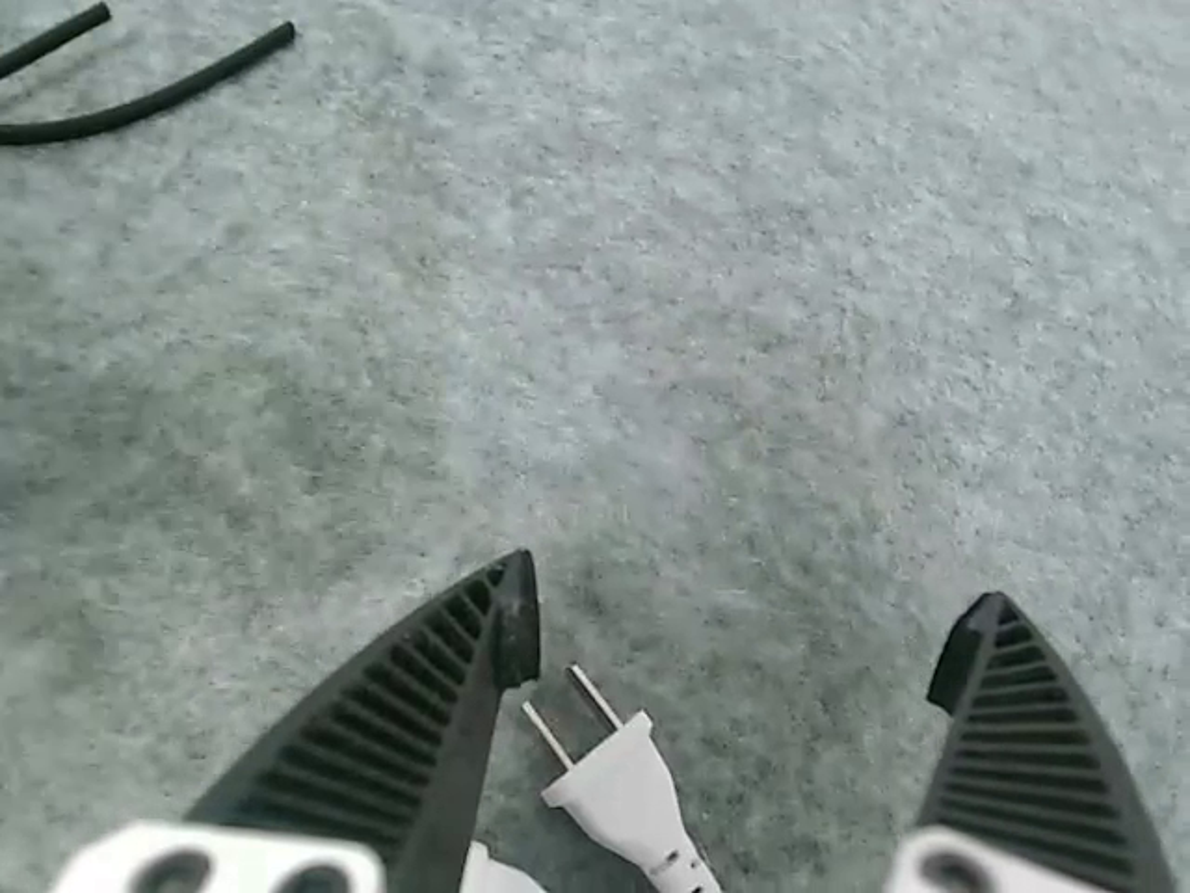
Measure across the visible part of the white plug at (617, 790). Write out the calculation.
Physical size ≈ 2.1 cm
Opposite edges: (567, 812), (668, 769)
Size in the image = √((668 - 567)² + (812 - 769)²) = 110 px
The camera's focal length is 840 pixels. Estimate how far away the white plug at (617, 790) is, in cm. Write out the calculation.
Depth = focal length · physical size / size in the image = 840 · 2.1 / 110 = 16.0 cm
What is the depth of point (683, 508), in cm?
19.3
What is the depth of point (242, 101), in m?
0.209
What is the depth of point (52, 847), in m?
0.144
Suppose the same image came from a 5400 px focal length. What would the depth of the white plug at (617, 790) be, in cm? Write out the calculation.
Depth = focal length · physical size / size in the image = 5400 · 2.1 / 110 = 103.1 cm
